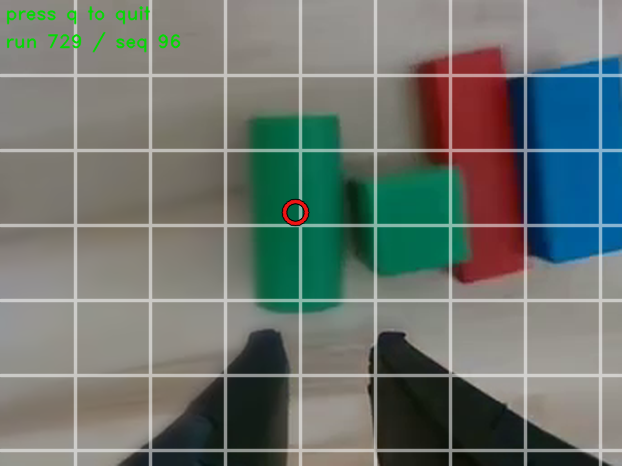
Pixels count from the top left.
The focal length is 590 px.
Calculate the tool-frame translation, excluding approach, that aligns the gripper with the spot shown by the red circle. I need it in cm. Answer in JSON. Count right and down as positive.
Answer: {"right_cm": -0.5, "down_cm": -0.8}
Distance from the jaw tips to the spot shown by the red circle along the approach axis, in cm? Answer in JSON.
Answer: {"estimate_cm": 7.2}
